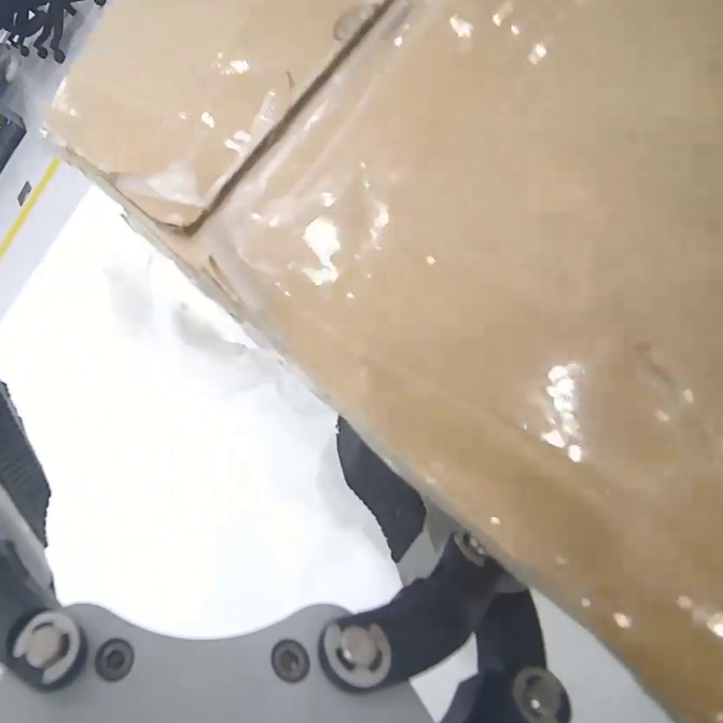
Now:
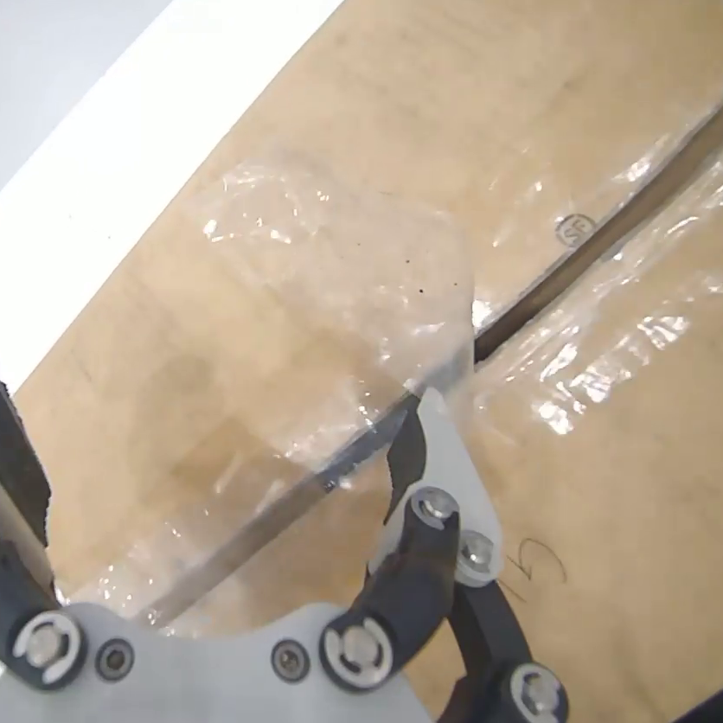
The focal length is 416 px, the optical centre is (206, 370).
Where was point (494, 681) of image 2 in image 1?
on the gripper
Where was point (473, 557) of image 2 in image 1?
moved
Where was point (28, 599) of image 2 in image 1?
on the gripper
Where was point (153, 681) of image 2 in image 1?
on the gripper
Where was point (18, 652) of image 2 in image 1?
on the gripper
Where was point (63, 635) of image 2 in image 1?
on the gripper
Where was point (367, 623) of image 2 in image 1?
on the gripper
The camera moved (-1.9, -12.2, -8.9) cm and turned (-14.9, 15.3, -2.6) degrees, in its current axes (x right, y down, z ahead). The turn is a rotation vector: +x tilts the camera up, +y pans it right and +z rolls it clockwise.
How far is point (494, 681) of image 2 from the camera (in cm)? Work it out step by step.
Same point in image 1: it moves with the camera, so can't triangulate
Depth ≈ 6.9 cm
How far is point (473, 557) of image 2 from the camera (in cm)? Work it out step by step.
Same point in image 1: it moved, so can't triangulate
Depth ≈ 8.1 cm
